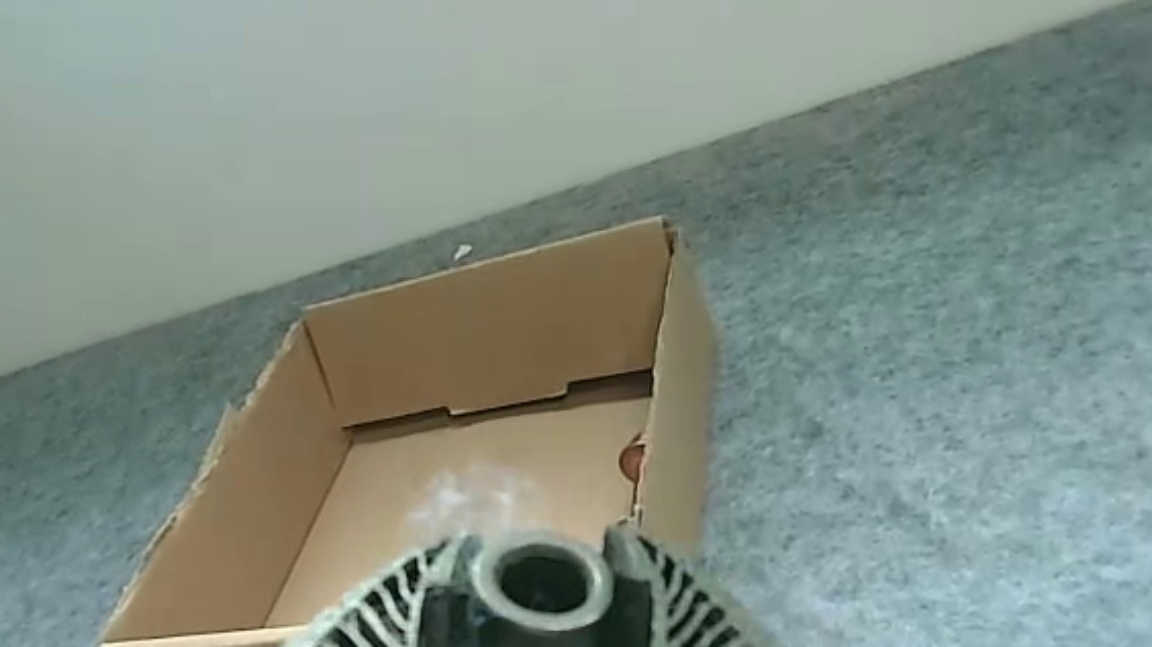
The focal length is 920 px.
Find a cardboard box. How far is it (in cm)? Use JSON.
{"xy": [476, 396], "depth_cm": 34.3}
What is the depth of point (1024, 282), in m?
0.291
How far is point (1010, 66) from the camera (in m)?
0.390
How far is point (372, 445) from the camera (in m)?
0.361
